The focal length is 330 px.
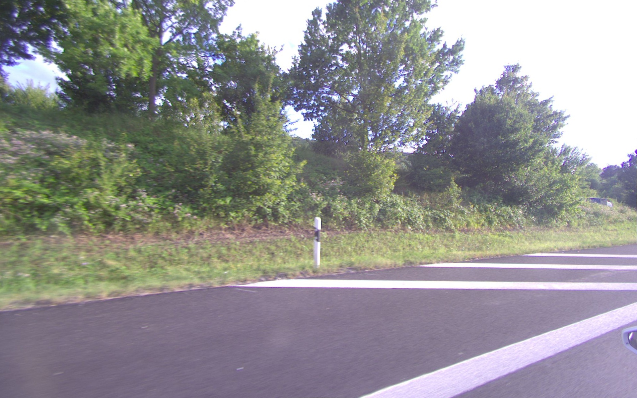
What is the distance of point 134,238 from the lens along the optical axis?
7441 mm

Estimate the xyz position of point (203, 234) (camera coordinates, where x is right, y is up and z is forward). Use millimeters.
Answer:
(-3028, -820, 8446)

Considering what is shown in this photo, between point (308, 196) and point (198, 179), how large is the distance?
11.6 ft

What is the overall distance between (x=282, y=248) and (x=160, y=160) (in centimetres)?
471

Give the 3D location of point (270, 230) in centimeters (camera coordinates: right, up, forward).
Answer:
(-146, -81, 948)

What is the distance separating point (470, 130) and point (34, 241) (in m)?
17.4

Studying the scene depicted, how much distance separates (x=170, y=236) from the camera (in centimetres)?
801

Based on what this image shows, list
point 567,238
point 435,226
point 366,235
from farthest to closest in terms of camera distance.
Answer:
point 567,238, point 435,226, point 366,235

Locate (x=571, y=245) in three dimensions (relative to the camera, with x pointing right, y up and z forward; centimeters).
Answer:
(866, -146, 1131)

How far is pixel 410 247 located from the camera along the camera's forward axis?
29.5 feet

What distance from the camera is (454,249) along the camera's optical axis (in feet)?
31.8

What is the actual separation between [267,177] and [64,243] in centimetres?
475

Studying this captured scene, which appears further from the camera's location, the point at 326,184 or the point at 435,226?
the point at 435,226

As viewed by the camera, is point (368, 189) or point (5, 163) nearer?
point (5, 163)

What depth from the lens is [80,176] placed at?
7783 mm

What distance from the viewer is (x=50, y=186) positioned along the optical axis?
7565 mm

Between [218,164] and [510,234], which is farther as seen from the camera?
[510,234]

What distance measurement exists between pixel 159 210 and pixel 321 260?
14.4 ft

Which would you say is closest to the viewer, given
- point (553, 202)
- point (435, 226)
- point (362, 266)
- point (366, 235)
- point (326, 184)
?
point (362, 266)

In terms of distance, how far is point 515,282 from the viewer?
19.3 ft

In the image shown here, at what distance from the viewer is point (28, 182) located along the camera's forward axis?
7.06m

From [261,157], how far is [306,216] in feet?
7.62

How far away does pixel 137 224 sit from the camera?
7.95m
